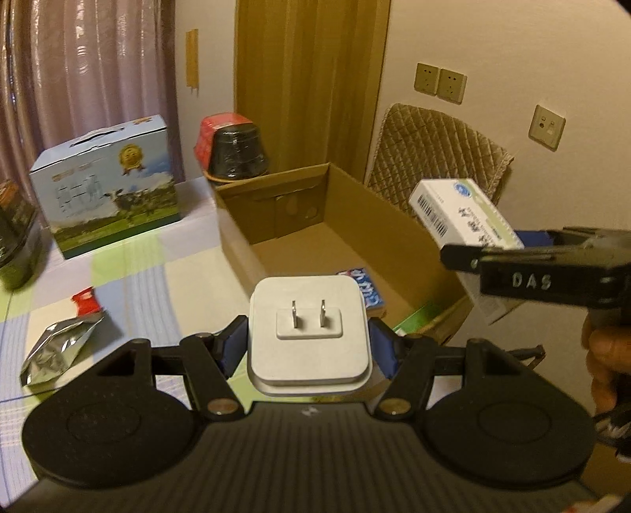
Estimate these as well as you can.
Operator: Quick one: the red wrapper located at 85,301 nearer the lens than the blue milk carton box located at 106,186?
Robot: Yes
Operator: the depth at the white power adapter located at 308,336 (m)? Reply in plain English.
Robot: Its depth is about 0.128m.
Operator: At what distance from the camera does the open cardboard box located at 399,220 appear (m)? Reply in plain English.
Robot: It's 0.412m away.
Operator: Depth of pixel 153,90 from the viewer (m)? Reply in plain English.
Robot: Its depth is about 1.107m.
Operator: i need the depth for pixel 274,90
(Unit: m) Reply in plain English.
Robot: 0.699m.
